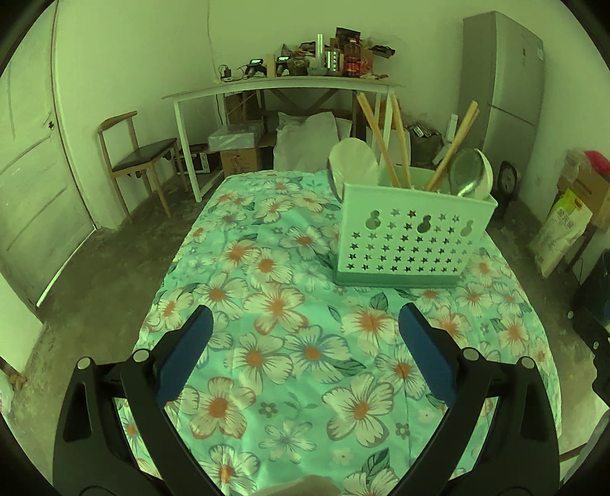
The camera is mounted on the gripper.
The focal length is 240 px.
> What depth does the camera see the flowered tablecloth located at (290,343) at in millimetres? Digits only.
230
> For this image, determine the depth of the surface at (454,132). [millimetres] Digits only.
1729
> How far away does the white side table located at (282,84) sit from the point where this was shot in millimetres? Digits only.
889
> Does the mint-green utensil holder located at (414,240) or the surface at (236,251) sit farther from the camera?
surface at (236,251)
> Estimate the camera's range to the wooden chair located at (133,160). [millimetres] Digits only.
1045
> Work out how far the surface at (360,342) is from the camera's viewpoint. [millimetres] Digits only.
232
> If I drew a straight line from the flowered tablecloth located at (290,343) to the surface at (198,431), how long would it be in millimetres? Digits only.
138
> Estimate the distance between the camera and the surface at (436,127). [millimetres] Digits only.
1851
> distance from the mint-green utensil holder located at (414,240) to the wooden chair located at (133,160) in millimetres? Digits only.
1473
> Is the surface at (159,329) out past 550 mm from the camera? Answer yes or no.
no
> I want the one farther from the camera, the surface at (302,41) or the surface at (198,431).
surface at (302,41)
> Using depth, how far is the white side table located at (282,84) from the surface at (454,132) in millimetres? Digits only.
1761
